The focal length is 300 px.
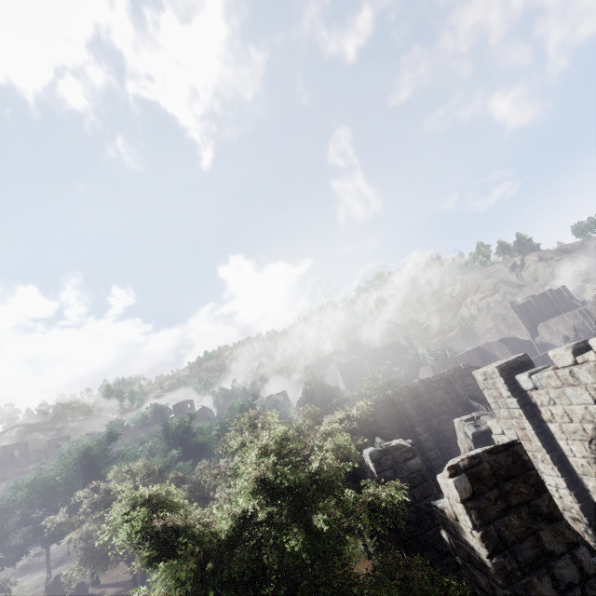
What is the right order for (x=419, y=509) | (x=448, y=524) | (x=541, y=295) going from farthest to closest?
(x=541, y=295) → (x=419, y=509) → (x=448, y=524)

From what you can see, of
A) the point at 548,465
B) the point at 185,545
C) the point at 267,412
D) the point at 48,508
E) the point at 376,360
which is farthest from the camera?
the point at 376,360

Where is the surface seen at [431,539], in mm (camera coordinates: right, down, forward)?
(3517, 6361, 7844)

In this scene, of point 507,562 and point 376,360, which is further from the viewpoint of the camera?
point 376,360

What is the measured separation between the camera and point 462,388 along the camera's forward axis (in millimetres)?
19516

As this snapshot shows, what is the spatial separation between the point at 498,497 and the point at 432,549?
517cm

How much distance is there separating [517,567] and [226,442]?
1011cm

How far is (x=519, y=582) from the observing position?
3875 mm

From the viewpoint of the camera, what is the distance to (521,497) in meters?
4.25

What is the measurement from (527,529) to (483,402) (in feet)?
58.9

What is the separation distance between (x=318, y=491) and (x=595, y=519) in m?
8.17

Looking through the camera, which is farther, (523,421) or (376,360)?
(376,360)

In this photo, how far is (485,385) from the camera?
10.3 meters

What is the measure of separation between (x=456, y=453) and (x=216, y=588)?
17652 millimetres

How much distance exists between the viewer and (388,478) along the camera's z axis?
27.3 feet

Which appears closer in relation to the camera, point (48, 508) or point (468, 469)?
point (468, 469)

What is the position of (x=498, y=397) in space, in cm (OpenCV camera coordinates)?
(668, 330, 992)

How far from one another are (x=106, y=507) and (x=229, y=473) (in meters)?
16.8

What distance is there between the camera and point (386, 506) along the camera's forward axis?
7023mm

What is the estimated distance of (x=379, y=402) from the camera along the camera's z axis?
18922 millimetres

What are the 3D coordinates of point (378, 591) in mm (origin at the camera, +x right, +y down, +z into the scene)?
(1320, 4814, 4883)

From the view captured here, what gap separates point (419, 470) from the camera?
8.44m

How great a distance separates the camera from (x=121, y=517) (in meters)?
5.62
